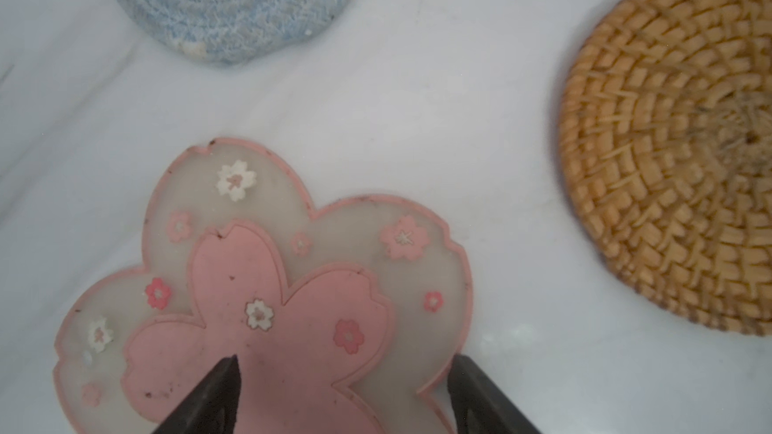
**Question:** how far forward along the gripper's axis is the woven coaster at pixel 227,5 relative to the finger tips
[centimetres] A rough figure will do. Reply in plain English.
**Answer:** In the pointing direction, the distance still to close between the jaws and the woven coaster at pixel 227,5 is 7 cm.

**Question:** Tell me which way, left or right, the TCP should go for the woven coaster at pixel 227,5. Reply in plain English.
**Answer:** Relative to the gripper, the woven coaster at pixel 227,5 is on the left.

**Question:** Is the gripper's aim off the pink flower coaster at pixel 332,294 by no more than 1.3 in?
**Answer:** yes

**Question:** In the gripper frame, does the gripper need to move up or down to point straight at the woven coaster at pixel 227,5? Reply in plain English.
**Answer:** To aim directly at the woven coaster at pixel 227,5, the end effector must shift, in its own frame, up.

